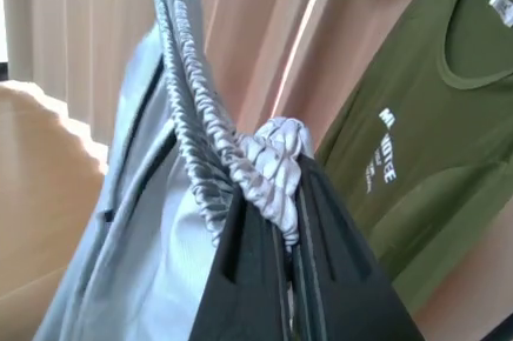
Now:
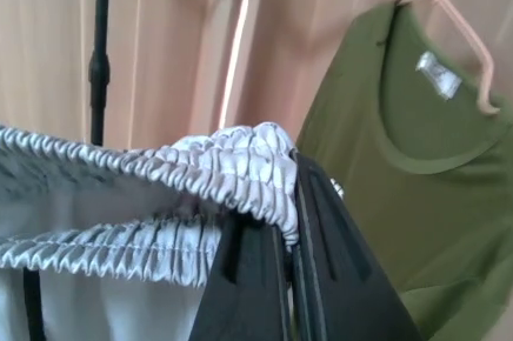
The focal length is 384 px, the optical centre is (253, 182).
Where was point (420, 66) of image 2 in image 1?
[491, 2]
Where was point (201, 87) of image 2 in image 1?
[278, 22]
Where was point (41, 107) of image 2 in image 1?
[129, 28]
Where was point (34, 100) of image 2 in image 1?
[124, 20]
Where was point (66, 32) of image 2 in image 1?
out of view
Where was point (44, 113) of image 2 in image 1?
[130, 33]
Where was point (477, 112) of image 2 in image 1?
out of view
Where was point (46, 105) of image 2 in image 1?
[133, 26]
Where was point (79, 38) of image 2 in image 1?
out of view
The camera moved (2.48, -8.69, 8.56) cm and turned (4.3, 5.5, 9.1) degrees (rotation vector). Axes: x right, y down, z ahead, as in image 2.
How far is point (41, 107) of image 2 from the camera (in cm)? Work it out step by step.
Match in image 1: (129, 28)
Lens distortion: small
Without the rotation = (129, 28) rotated by (-4.3, -5.5, -9.1) degrees = (70, 80)
Disparity in x = 70 - 41 = 29 px
Pixels from centre = 70 - 253 = -183 px
Depth = (focal length * move right - pixels from centre * move ahead) / disparity = (384 * 2.48 - (-183) * 8.56) / 29 = (952.32 - (-1566.48)) / 29 = 2518.8 / 29 = 86.9 cm
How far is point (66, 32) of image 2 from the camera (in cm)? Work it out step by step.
Match in image 1: out of view, so can't triangulate
Depth ~ 73.3 cm
